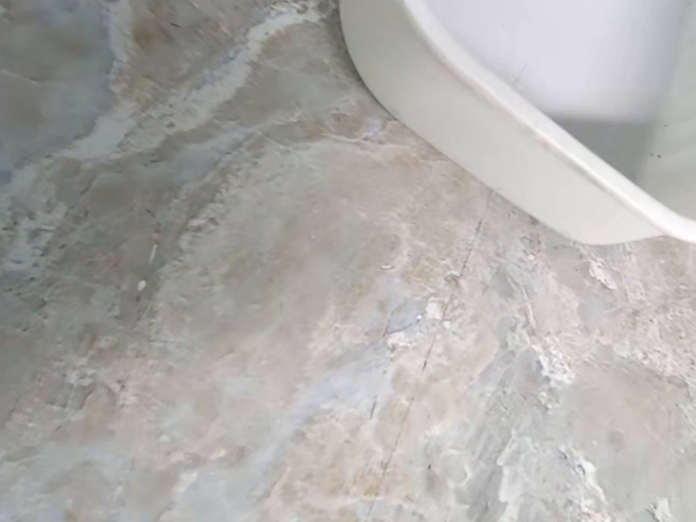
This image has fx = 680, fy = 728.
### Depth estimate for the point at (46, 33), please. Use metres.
Depth: 0.21m.

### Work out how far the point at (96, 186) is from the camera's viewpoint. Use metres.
Roughly 0.20m from the viewpoint.

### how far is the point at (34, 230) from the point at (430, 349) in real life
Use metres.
The distance is about 0.11m.

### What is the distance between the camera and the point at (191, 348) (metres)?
Close to 0.20m.

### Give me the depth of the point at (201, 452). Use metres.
Approximately 0.20m.

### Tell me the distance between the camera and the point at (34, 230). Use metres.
Somewhere near 0.20m.

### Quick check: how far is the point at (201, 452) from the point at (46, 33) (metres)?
About 0.11m, straight-line.

